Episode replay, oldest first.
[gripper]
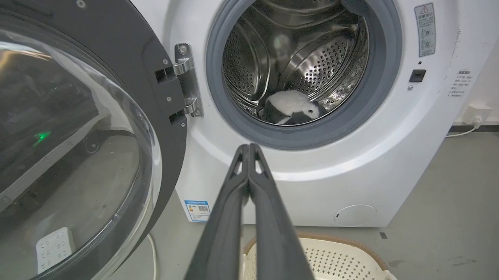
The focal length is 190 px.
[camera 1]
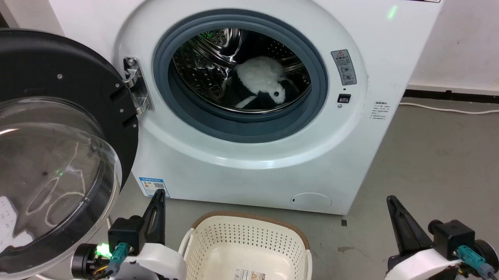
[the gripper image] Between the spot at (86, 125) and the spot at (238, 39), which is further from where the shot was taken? spot at (238, 39)
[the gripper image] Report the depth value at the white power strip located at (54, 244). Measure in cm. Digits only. 24.8
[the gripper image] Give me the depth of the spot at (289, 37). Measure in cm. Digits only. 63.0
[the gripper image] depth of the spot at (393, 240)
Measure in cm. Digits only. 55.1
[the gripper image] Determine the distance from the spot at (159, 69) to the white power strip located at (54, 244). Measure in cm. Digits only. 28.7
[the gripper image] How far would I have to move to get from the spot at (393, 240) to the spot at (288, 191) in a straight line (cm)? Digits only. 38.3
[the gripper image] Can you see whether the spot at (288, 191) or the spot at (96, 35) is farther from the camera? spot at (288, 191)
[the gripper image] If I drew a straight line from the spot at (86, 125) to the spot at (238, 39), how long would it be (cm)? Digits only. 54.8
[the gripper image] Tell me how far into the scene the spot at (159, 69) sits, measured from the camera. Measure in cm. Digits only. 28.1
